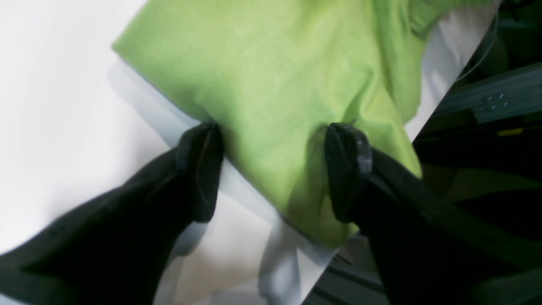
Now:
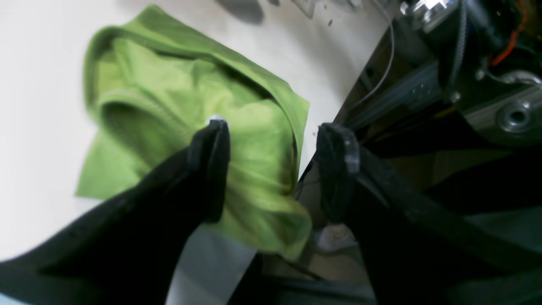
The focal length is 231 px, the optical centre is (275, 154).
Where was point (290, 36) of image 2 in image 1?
out of view
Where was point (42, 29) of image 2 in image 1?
out of view
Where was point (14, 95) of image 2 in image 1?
out of view
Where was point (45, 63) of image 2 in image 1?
out of view
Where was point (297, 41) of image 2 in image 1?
out of view
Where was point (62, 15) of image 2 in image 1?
out of view
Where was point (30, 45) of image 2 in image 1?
out of view
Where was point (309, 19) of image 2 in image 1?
out of view
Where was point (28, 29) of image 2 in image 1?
out of view
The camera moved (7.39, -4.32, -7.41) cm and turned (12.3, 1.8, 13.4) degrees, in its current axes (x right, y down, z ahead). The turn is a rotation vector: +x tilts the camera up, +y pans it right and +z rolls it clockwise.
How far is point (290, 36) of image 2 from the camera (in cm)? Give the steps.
Match in image 1: out of view, so can't triangulate
Estimated depth ≈ 33.3 cm
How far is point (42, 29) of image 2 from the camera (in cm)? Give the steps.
Match in image 1: out of view, so can't triangulate
Estimated depth ≈ 18.9 cm
